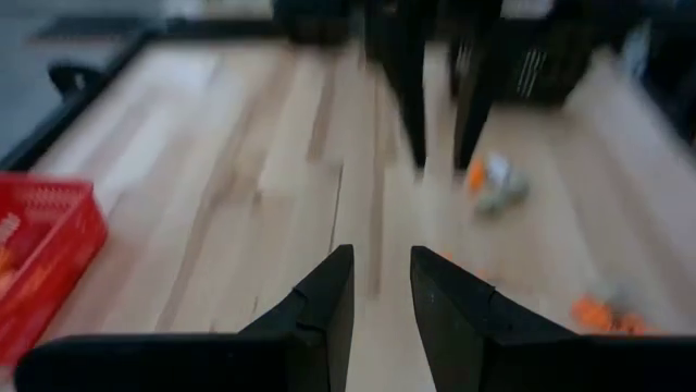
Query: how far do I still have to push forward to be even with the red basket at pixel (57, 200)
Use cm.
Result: 19.8
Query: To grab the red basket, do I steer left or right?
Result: left
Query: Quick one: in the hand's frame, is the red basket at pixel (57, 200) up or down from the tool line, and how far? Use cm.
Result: down by 5.4
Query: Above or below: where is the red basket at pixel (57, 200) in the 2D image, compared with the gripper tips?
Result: above
